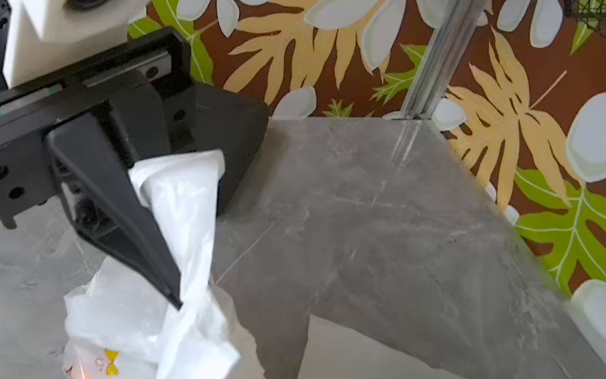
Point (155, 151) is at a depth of 16.6 centimeters.
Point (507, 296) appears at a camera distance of 61.2 centimeters.
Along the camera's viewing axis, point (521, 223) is 72.9 centimeters out.
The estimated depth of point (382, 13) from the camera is 77.0 centimeters.
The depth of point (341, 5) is 73.8 centimeters.
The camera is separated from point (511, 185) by 74.3 centimeters.
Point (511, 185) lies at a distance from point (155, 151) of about 66.1 centimeters.
